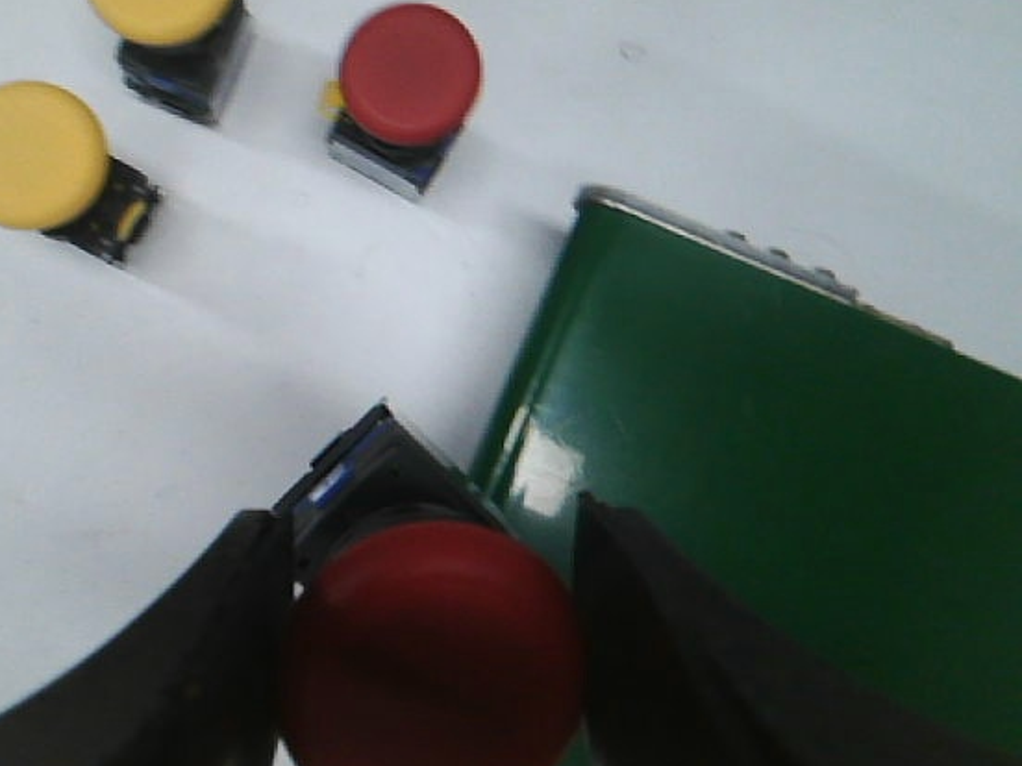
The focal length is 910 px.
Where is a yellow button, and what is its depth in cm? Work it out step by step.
Location: (28, 158)
Edges: (29, 82), (29, 228)
Size in pixels = 228 - 82 = 146 px
Physical size ~ 3.7 cm
Distance = focal length * physical size / size in pixels = 910 * 3.7 / 146 = 23.1 cm
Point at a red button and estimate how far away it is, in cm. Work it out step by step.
Location: (411, 69)
Edges: (339, 74), (480, 74)
Size in pixels = 480 - 339 = 141 px
Physical size ~ 3.7 cm
Distance = focal length * physical size / size in pixels = 910 * 3.7 / 141 = 23.9 cm
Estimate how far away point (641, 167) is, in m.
0.322
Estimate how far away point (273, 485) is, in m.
0.306
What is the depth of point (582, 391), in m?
0.246
